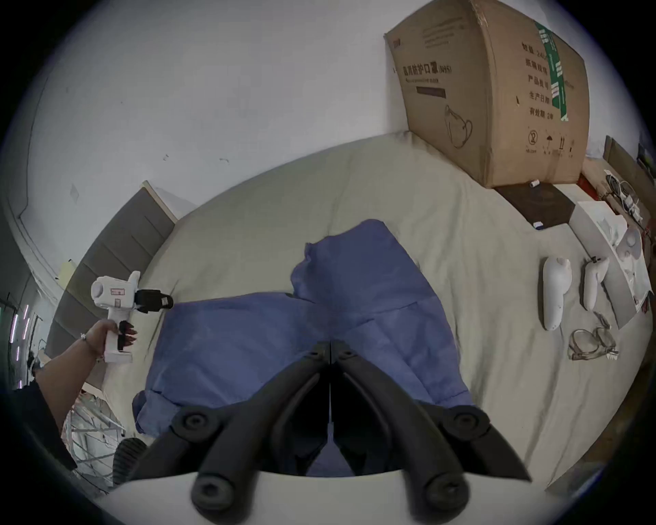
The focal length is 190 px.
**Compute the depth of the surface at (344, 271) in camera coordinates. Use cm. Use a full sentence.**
The surface at (344, 271) appears at a camera distance of 31 cm.

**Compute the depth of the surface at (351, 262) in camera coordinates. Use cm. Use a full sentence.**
The surface at (351, 262) appears at a camera distance of 32 cm.

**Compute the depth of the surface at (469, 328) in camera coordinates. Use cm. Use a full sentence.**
The surface at (469, 328) appears at a camera distance of 20 cm.

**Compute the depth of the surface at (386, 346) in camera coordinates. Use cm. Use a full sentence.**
The surface at (386, 346) appears at a camera distance of 22 cm.

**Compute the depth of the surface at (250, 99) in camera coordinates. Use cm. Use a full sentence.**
The surface at (250, 99) appears at a camera distance of 62 cm.

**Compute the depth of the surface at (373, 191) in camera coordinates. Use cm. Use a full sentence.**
The surface at (373, 191) appears at a camera distance of 45 cm.

